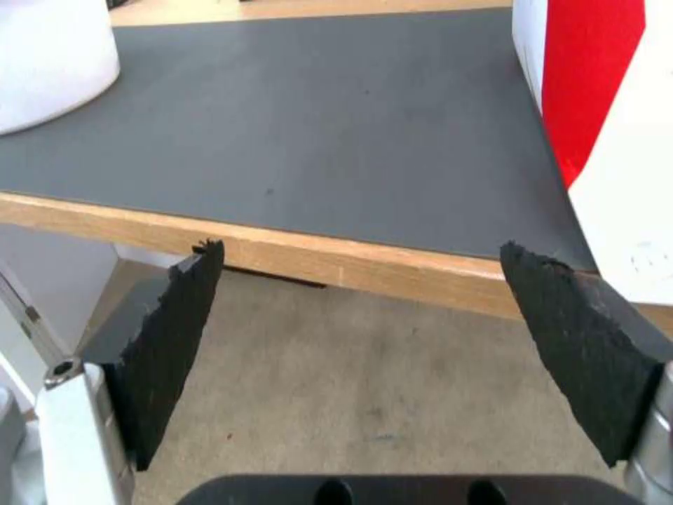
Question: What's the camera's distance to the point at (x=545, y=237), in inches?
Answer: ~7.8 inches

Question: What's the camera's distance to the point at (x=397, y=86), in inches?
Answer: ~13.4 inches

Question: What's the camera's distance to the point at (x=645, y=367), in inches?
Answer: ~2.9 inches

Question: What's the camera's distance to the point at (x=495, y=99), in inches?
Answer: ~11.8 inches

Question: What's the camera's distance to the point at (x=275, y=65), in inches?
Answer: ~16.5 inches

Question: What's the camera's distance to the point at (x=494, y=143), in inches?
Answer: ~10.2 inches

